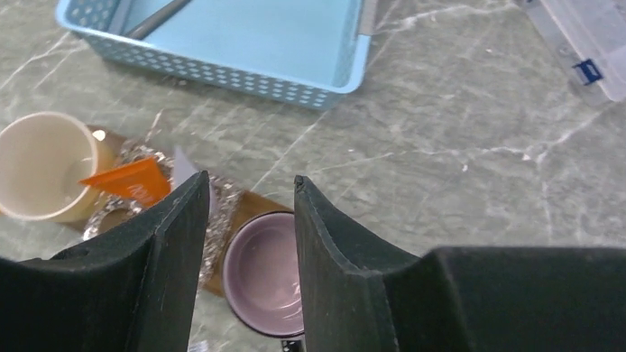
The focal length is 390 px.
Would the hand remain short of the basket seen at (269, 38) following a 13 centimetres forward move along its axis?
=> yes
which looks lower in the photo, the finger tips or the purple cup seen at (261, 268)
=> the purple cup seen at (261, 268)
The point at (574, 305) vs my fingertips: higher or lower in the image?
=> lower
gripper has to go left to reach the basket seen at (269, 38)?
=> no
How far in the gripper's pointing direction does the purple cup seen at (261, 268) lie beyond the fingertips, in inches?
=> approximately 2.2 inches
